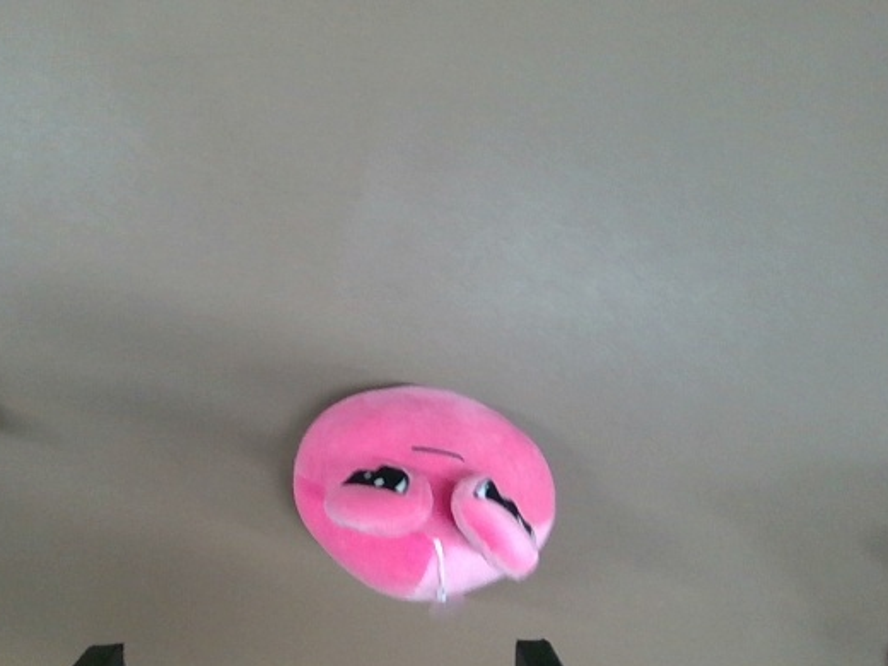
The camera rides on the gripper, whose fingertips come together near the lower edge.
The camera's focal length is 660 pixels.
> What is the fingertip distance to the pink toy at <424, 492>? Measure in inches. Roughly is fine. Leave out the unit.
9
